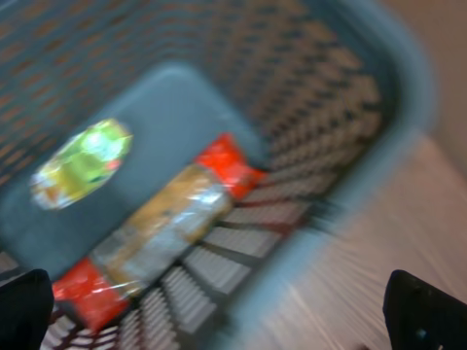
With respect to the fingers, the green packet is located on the left.
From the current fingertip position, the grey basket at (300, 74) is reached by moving 0.094 metres right, 0.021 metres up and 0.283 metres forward.
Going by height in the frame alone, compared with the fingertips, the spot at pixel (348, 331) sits lower.
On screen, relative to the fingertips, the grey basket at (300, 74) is higher.
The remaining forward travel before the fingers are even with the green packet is 0.289 metres.
